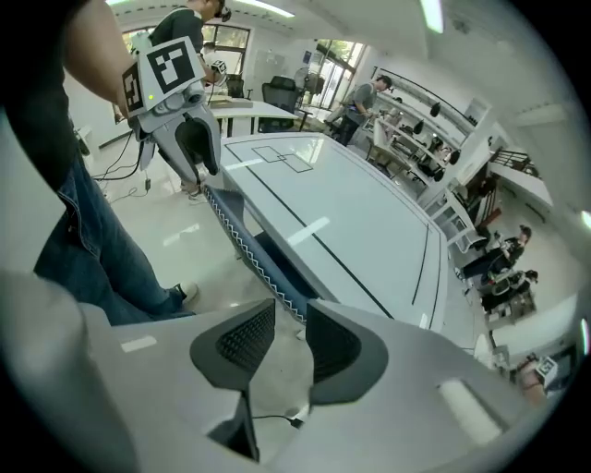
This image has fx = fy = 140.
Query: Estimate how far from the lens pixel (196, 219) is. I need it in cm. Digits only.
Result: 108.5
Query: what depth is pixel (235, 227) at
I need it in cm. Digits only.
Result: 19.2
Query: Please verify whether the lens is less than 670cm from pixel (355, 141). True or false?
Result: True
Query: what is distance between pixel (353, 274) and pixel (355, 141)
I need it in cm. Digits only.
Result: 377.1
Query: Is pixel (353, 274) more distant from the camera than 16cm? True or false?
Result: True
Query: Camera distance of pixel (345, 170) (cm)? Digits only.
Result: 44.5
